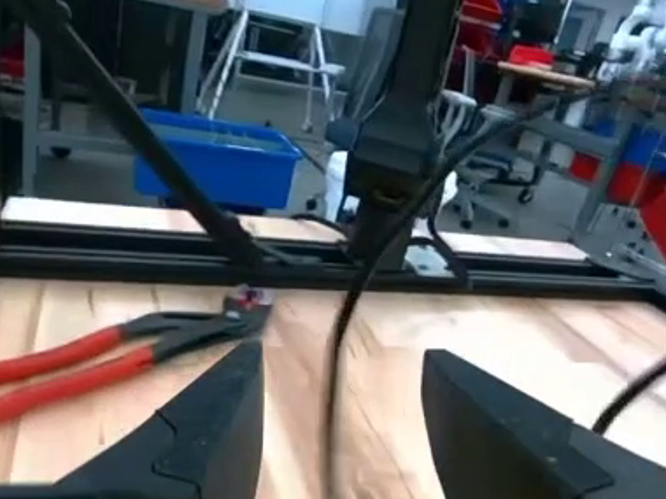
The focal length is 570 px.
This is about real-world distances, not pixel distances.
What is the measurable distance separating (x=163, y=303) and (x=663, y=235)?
3.152 m

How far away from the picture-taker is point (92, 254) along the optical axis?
0.456m

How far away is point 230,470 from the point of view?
0.071m

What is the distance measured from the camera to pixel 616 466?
65 mm

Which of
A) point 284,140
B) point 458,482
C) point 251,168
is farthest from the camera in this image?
point 284,140

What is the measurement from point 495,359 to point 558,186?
4539 millimetres

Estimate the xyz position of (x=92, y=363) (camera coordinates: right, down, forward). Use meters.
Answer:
(-0.157, 0.074, 0.354)

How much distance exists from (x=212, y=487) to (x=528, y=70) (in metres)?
4.148

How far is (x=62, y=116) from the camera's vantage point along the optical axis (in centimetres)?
271.8

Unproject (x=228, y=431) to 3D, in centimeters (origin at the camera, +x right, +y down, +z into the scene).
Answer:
(-1.3, 2.3, 6.9)

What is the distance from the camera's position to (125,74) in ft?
9.860

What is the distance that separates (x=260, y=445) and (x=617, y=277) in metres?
0.711

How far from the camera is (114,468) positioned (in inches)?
2.28

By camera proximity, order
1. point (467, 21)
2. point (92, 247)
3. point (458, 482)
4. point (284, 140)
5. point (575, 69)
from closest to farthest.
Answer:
point (458, 482), point (92, 247), point (284, 140), point (575, 69), point (467, 21)

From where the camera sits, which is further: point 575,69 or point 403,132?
point 575,69

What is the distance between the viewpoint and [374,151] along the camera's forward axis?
495mm

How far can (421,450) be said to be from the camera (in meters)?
0.352

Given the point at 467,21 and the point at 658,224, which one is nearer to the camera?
the point at 658,224

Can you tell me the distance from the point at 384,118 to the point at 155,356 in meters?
0.276

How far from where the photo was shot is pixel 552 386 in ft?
1.520

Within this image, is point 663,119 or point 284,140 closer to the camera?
point 284,140

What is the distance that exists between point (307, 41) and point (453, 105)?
2.300m

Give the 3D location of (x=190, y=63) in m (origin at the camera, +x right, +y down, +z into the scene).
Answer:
(-0.573, -0.739, 2.252)
